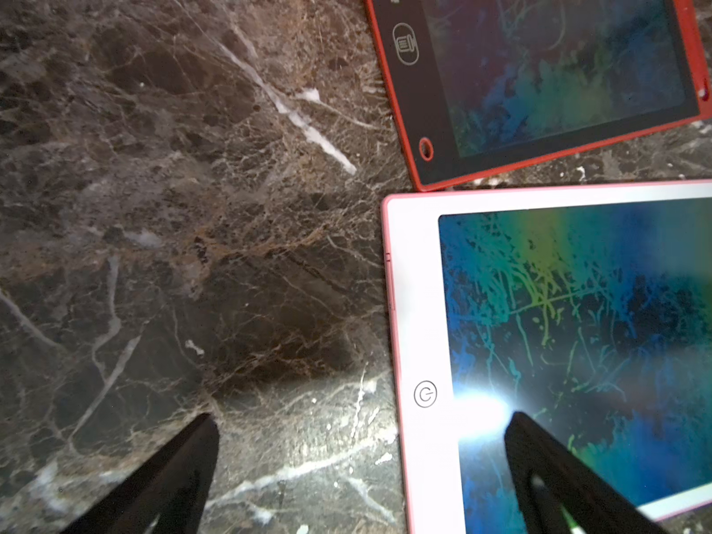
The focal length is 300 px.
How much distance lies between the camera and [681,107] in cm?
18.9

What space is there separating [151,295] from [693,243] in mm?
310

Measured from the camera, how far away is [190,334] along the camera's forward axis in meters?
0.13

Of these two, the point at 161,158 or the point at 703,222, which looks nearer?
the point at 161,158

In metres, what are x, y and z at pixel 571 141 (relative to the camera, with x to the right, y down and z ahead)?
(0.126, -0.069, 0.172)

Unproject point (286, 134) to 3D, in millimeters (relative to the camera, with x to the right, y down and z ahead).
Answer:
(-33, -60, 144)

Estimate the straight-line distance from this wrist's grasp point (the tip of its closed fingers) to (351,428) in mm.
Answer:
56

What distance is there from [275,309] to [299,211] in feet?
0.15

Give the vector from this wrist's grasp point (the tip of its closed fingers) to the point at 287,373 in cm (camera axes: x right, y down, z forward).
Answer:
(-3.4, -0.2, 4.5)

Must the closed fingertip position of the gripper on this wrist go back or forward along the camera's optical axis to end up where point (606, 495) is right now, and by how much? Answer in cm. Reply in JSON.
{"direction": "back", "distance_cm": 3.3}

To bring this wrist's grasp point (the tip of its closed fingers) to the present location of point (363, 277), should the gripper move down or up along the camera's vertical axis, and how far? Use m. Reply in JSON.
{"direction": "up", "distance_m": 0.044}

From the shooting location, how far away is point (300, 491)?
5.55 inches

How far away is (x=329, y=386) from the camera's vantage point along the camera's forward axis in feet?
0.48

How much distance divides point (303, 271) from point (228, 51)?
0.10m

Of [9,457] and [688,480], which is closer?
[9,457]

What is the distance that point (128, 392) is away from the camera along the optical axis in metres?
0.13

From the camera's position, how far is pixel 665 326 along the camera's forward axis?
0.589 feet

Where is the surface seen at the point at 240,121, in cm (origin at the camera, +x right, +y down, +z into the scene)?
(-5.4, -6.4, 14.0)

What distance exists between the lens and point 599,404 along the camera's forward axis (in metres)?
0.17

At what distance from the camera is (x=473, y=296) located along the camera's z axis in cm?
15.6

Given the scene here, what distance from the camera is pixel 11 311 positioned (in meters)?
0.12

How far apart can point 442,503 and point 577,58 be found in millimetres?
244

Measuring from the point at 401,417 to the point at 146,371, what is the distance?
116 mm

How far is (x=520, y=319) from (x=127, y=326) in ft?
0.62
